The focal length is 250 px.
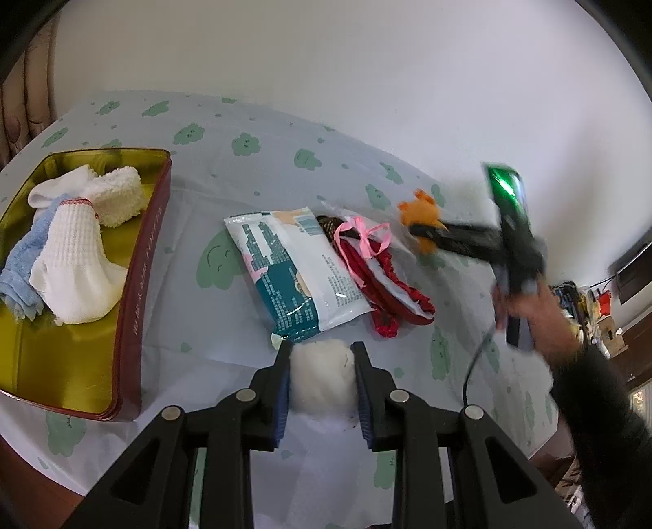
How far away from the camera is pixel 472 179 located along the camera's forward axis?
441 mm

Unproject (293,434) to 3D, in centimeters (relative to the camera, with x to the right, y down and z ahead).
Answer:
(-2.2, 12.0, 16.4)

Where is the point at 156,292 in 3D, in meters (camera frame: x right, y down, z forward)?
(-0.136, 0.012, 0.172)

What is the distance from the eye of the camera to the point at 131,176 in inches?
6.12

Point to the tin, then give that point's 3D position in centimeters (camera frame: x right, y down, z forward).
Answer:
(139,261), at (-12.8, -1.2, 14.1)

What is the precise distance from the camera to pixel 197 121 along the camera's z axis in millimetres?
316

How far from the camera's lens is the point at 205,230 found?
223mm

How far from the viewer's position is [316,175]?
343mm

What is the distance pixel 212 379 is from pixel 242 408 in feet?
0.370

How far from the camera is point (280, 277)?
0.651 ft

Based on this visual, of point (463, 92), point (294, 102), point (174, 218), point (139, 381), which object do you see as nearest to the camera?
point (139, 381)

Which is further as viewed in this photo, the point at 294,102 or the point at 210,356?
the point at 294,102

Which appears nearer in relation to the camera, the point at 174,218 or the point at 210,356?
the point at 210,356

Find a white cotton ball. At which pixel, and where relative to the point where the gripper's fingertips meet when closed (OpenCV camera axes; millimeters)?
(322, 377), offset (0, 4, -38)

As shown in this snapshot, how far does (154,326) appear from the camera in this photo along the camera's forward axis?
158 mm

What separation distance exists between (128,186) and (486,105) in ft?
1.827

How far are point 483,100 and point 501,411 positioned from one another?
1.770ft

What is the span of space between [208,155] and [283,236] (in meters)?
0.183

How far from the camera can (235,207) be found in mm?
253
